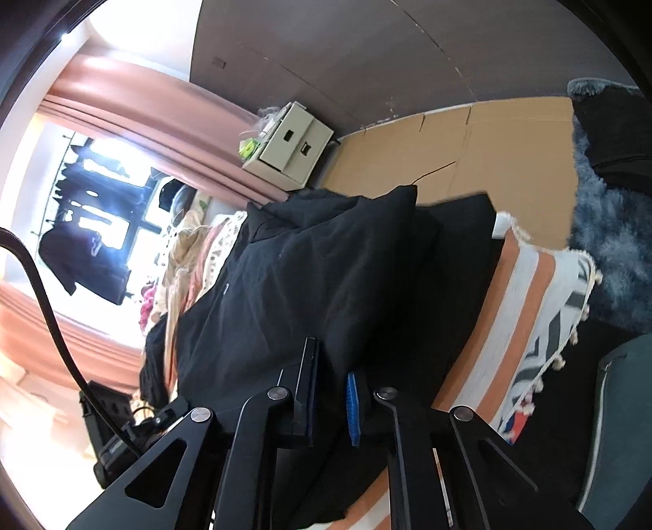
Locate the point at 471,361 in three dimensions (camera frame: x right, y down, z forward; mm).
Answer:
(89, 51, 134)

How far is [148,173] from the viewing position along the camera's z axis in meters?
1.747

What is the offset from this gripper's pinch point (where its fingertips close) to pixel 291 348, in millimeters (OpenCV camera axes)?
(-23, 2, 9)

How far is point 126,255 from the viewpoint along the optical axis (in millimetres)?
1926

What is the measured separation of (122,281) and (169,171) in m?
1.049

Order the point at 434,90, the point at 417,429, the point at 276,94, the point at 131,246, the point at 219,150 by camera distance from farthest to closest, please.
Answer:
1. the point at 131,246
2. the point at 219,150
3. the point at 276,94
4. the point at 434,90
5. the point at 417,429

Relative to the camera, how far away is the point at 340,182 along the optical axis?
1222 mm

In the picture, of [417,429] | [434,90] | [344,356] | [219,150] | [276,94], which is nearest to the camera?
[417,429]

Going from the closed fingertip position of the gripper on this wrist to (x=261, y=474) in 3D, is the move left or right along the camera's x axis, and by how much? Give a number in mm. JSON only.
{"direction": "left", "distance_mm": 18}

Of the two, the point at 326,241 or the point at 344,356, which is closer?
the point at 344,356

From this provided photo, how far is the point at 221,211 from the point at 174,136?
2.043ft

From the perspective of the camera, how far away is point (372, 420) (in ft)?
0.232

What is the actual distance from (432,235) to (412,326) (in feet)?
0.169

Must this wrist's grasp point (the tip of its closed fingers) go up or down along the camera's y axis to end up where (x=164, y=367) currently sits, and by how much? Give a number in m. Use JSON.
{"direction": "down", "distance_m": 0.386}

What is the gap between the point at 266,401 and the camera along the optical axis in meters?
0.075

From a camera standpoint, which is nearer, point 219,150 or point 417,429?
point 417,429

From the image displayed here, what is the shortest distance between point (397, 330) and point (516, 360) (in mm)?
91

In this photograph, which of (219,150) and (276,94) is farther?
(219,150)

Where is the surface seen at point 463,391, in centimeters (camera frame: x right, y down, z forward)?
(8.4, 7.0, 13.1)

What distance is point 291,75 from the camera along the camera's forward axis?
37.02 inches

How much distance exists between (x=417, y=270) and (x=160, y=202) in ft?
7.141

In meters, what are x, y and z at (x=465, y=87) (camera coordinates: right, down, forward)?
(0.496, -0.707, 0.613)

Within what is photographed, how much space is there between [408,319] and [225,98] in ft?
6.239

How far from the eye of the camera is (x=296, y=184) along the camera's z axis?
133.4 cm

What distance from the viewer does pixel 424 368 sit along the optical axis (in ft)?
0.410

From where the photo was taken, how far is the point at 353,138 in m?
1.293

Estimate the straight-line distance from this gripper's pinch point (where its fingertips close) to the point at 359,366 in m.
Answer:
0.030
